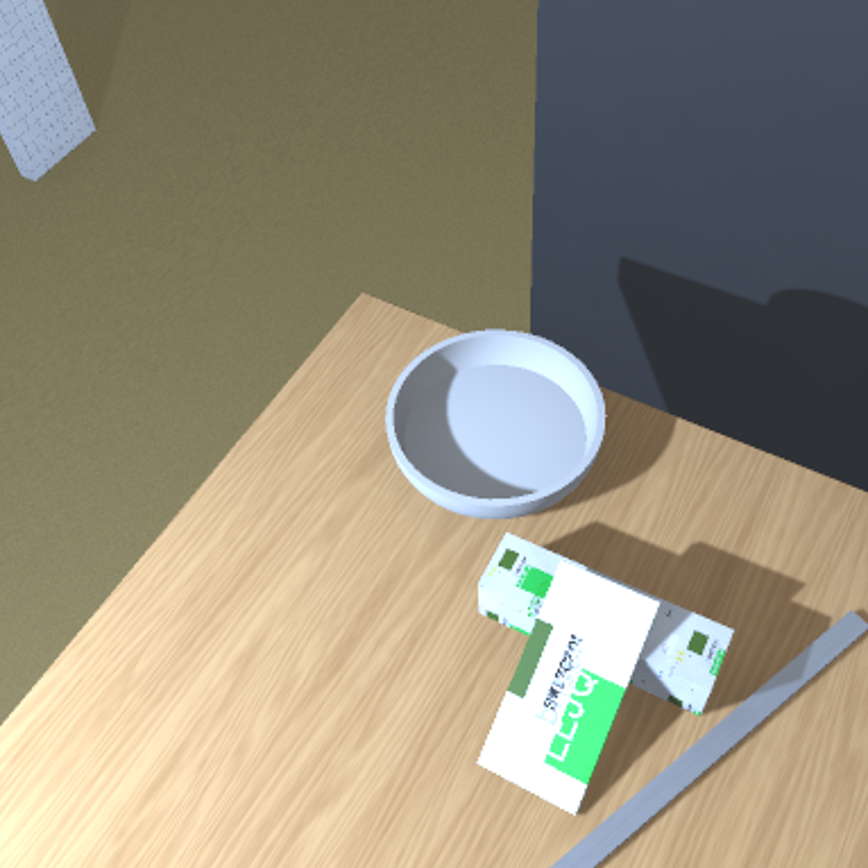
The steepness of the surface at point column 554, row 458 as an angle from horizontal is 0°.
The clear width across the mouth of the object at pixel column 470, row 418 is 13 centimetres.
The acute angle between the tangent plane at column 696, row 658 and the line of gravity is 90°.
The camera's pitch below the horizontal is 55°.
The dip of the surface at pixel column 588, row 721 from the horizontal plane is 26°.
